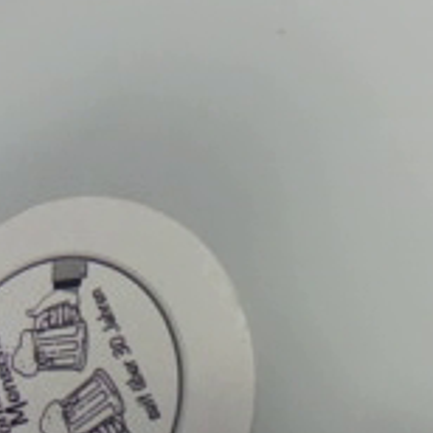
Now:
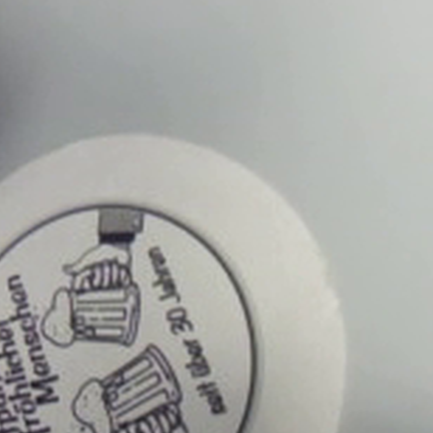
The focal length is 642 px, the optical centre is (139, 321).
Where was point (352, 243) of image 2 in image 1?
[256, 269]
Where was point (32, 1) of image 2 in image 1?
out of view
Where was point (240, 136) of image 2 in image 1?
[162, 191]
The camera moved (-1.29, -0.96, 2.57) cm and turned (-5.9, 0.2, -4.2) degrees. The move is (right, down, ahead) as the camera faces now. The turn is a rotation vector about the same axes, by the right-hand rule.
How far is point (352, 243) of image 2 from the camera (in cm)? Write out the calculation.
In image 1: (256, 269)
Lens distortion: too large to triangulate
Estimated depth: about 11.4 cm
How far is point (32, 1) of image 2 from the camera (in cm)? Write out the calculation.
In image 1: out of view, so can't triangulate
Estimated depth: about 16.0 cm
